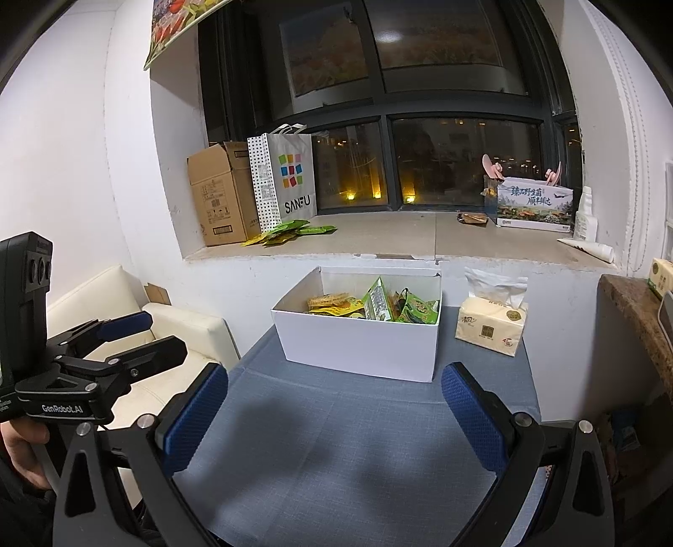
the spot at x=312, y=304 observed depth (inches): 21.2
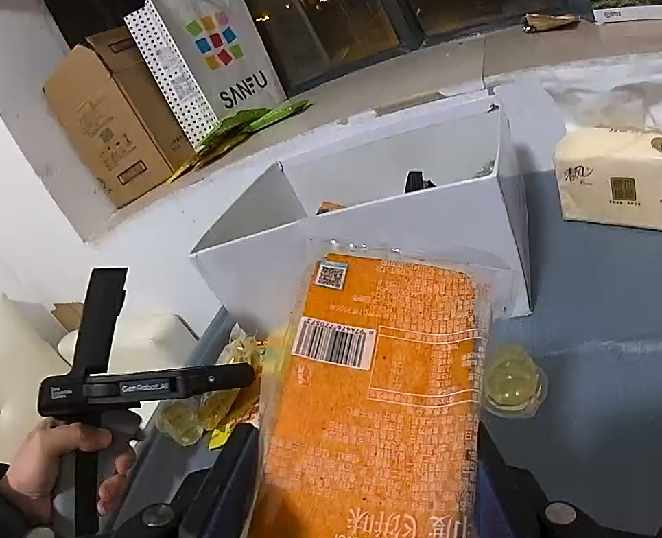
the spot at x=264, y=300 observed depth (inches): 15.1
